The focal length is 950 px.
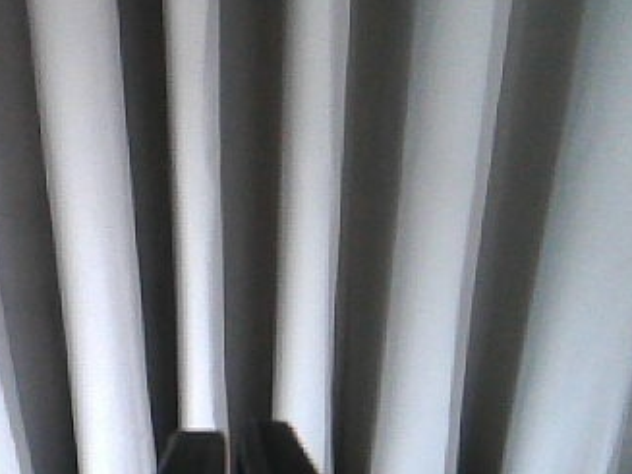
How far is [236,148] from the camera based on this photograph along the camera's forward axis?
0.62 metres

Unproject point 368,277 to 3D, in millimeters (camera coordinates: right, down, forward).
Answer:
(36, 29, 668)

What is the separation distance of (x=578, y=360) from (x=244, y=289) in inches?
9.50

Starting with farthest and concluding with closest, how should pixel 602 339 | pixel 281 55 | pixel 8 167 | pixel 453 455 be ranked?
pixel 453 455 > pixel 602 339 > pixel 8 167 > pixel 281 55

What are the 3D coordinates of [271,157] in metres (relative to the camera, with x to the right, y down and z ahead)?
(-0.029, -0.052, 0.620)

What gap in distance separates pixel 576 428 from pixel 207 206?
1.059ft

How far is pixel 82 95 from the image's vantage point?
57.9 cm

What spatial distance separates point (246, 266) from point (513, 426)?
0.24m

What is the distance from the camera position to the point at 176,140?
59.6 cm

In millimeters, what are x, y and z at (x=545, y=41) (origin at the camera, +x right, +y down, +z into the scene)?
(142, -121, 602)

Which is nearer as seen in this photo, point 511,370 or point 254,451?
point 254,451

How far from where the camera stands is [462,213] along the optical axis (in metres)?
0.62

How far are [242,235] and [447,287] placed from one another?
5.66 inches

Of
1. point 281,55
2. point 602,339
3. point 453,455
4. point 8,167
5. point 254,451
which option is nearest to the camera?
point 254,451

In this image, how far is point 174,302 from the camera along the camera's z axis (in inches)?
26.79

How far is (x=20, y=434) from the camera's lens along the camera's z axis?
2.287 ft

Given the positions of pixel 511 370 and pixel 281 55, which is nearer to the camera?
pixel 281 55

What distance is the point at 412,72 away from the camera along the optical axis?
582 mm

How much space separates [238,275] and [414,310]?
12.4 centimetres

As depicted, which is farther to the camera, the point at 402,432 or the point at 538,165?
the point at 402,432

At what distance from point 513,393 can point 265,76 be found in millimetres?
308

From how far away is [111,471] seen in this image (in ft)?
2.36

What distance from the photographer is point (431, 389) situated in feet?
2.25
